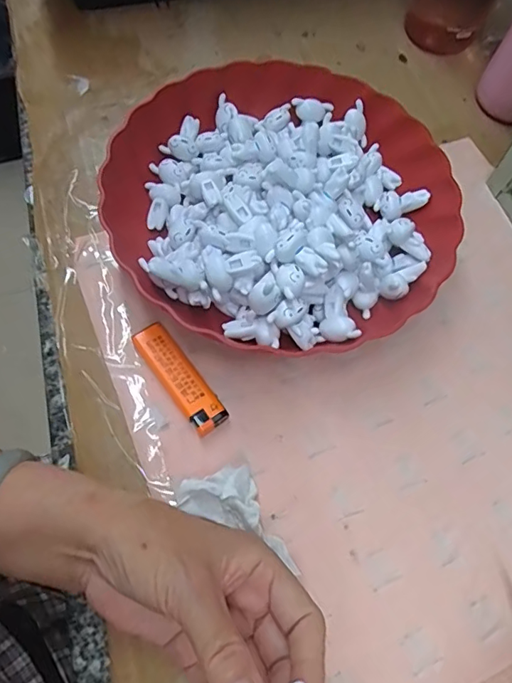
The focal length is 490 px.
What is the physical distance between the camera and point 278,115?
0.41 m

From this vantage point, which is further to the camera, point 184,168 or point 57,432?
point 184,168

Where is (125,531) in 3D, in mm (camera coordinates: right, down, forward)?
(-62, 90, 234)

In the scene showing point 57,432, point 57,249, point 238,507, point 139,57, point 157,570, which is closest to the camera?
point 157,570

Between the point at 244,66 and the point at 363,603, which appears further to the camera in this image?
the point at 244,66

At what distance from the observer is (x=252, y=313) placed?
0.32m

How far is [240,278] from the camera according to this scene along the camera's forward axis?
31.7 centimetres

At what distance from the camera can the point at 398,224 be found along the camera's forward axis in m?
0.34

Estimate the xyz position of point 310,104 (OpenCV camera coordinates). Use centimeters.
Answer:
(4.4, -19.4, 40.1)

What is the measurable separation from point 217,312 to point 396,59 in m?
0.34

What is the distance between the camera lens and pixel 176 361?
319 mm

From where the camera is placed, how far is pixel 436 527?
0.988 feet

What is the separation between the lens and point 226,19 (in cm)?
49.3

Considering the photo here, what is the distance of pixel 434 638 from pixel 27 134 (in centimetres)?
46.9

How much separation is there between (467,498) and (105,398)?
239 mm

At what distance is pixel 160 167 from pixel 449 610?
0.35 metres

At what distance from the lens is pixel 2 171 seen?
129.9 centimetres

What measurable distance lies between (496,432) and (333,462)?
4.52 inches

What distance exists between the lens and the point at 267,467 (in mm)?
308

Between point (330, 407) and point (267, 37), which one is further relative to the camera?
point (267, 37)

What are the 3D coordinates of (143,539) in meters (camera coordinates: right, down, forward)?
(-0.053, 0.093, 0.230)

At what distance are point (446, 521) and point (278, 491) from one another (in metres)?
0.10

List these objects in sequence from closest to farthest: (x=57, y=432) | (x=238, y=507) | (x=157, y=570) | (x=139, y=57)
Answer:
(x=157, y=570), (x=238, y=507), (x=57, y=432), (x=139, y=57)
